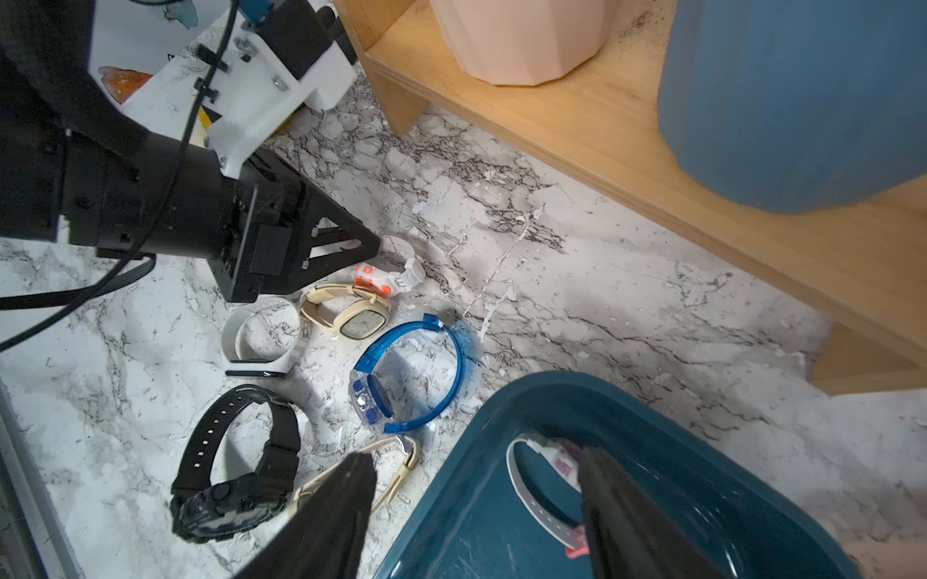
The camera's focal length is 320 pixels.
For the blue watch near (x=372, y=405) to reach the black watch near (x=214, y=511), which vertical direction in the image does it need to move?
Down.
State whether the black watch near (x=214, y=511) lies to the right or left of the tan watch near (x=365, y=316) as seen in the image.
Left.
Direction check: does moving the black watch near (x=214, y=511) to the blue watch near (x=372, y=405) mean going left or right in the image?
Right.
